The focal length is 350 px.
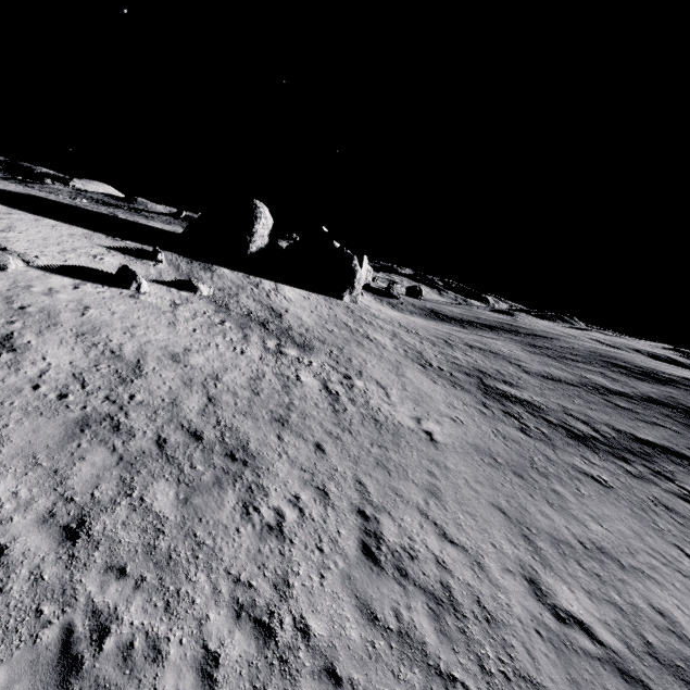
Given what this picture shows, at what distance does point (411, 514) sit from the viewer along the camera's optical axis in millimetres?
10413

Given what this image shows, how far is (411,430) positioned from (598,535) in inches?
292

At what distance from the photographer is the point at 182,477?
886cm

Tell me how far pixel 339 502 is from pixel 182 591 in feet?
15.1

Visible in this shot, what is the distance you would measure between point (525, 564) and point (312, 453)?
22.8 ft

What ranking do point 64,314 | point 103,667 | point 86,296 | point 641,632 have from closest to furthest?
1. point 103,667
2. point 641,632
3. point 64,314
4. point 86,296

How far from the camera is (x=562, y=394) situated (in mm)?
29316

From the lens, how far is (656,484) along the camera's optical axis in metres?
17.3

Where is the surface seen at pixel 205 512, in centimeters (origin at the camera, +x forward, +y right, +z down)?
(811, -323, 390)

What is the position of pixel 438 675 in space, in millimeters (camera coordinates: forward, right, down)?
(6344, 1711, 6031)

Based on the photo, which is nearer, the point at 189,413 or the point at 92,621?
the point at 92,621

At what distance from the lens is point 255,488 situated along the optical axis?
9.37 m

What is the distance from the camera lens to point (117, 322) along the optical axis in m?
15.6

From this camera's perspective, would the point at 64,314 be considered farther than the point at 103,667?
Yes

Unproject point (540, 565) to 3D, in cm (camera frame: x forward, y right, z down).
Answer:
(988, 557, 628)

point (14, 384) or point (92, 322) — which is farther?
point (92, 322)

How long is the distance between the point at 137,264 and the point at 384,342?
63.3ft

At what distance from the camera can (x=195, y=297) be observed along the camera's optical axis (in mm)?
22866

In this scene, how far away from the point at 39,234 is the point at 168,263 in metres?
7.51

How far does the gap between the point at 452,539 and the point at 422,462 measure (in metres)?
3.75

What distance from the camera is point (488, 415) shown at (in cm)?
2065

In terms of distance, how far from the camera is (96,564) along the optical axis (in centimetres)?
627

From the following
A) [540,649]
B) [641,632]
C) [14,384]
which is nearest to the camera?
[540,649]
